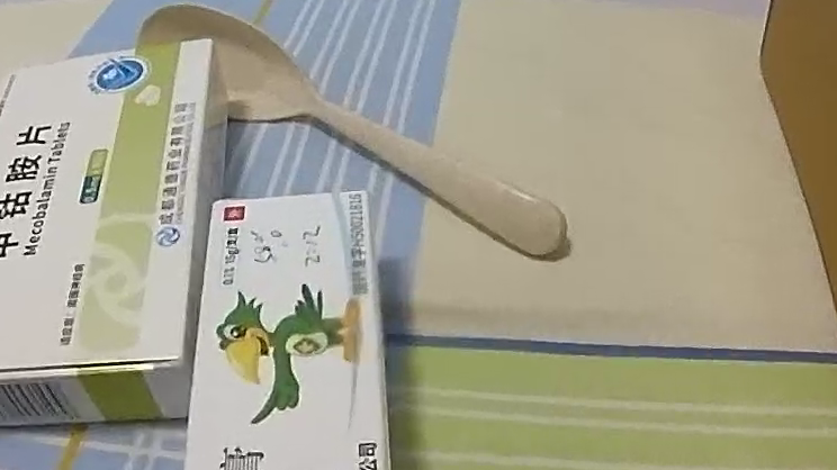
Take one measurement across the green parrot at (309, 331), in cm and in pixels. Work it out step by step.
Physical span ~ 2.9 cm
Edge pixels: (232, 365), (359, 311)
Apparent span = sqrt((359 - 232)**2 + (365 - 311)**2) = 138 px
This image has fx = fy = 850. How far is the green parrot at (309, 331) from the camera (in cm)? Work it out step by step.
Distance from the camera = focal length * physical span / apparent span = 850 * 2.9 / 138 = 17.9 cm
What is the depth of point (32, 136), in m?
0.231
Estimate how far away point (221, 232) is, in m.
0.195
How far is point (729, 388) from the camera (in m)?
0.183
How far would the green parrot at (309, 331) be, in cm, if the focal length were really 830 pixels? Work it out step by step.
Distance from the camera = focal length * physical span / apparent span = 830 * 2.9 / 138 = 17.4 cm
